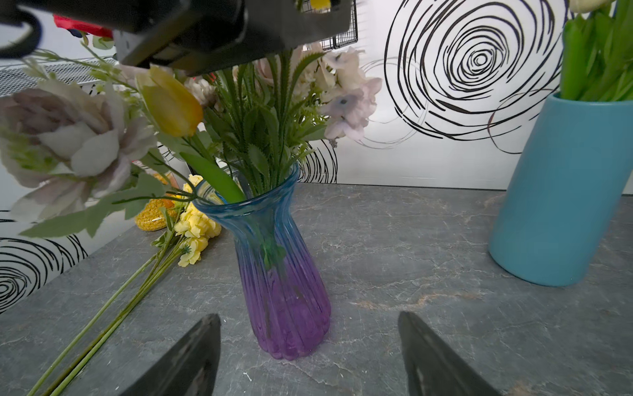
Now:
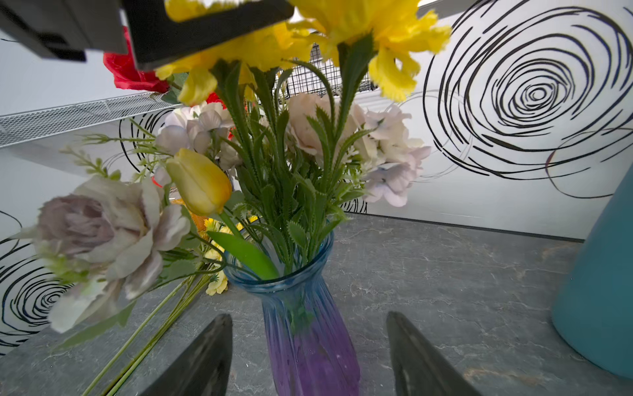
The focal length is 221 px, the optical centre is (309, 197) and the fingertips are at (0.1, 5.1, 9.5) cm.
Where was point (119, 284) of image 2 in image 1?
[86, 187]
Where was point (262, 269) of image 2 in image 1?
[229, 191]
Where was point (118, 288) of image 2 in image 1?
[86, 191]
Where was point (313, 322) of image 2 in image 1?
[285, 257]
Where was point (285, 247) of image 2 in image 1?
[251, 177]
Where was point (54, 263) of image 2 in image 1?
[15, 143]
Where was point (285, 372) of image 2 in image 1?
[261, 311]
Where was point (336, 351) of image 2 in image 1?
[309, 292]
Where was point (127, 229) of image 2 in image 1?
[90, 126]
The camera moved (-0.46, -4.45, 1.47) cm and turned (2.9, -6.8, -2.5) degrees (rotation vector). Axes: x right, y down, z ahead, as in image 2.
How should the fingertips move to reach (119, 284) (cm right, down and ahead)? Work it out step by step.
In image 1: (86, 187)
Lens distortion: small
Without the rotation = (86, 187) rotated by (-2.9, 6.8, 2.5) degrees = (134, 190)
Parallax in y = 190 - 284 = -94 px
Pixels from centre = 190 - 197 = -7 px
Depth = (focal length × move down - pixels from centre × move ahead) / parallax = (221 × (-4.45) - (-7) × 1.47) / (-94) = (-983.45 - (-10.29)) / (-94) = -973.16 / (-94) = 10.4 cm
Right of the camera ≈ -9.0 cm
Down from the camera ≈ 3.8 cm
From the fingertips = (right, down, depth) - fingertips = (-9.0, 3.8, 10.4) - (0.1, 5.1, 9.5) = (-9.1, -1.3, 0.9) cm
Between the fingers? no
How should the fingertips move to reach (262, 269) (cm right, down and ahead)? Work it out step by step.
In image 1: (229, 191)
Lens distortion: small, but non-square pixels can throw off triangulation
Depth by eye ≈ 17.0 cm
Right of the camera ≈ -3.7 cm
Down from the camera ≈ 5.2 cm
From the fingertips = (right, down, depth) - fingertips = (-3.7, 5.2, 17.0) - (0.1, 5.1, 9.5) = (-3.8, 0.1, 7.5) cm
Between the fingers? no
